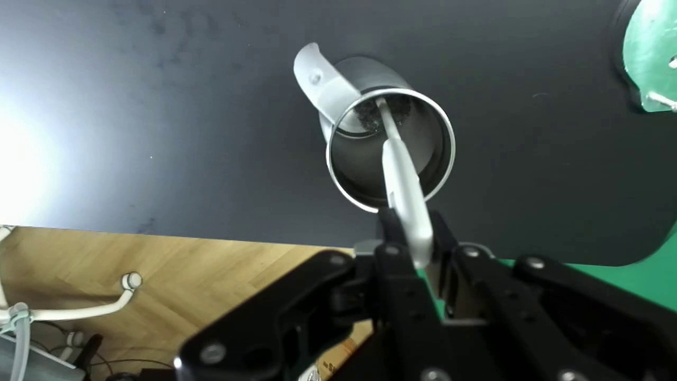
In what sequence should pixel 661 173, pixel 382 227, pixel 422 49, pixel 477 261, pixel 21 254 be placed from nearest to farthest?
1. pixel 477 261
2. pixel 382 227
3. pixel 422 49
4. pixel 661 173
5. pixel 21 254

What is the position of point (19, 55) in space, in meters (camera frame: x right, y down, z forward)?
(-0.368, -0.156, 0.444)

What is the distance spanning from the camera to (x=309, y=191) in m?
0.54

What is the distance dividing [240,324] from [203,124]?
1.440 ft

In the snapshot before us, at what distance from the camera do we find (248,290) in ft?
5.38

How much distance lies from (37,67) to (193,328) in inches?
60.63

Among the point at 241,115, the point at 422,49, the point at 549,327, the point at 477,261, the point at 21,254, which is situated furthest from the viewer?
the point at 21,254

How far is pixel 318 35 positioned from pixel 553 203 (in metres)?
0.40

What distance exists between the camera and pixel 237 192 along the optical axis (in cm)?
53.7

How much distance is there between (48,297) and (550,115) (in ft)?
6.43

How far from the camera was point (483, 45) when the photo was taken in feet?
1.46

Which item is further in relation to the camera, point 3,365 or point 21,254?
point 21,254

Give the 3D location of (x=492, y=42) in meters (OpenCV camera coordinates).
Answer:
(0.173, -0.171, 0.444)

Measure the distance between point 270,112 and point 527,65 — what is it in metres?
0.31

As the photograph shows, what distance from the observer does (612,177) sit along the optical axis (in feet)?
1.75

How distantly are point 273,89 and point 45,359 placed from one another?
4.199ft

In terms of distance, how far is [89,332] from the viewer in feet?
5.74

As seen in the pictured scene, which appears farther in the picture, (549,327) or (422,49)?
(422,49)

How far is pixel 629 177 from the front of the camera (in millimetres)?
535

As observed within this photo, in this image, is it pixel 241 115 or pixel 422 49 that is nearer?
pixel 422 49

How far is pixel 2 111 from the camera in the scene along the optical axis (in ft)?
1.57

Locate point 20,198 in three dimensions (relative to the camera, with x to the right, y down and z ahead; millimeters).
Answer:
(-445, 8, 540)

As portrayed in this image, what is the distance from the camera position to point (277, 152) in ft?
1.67
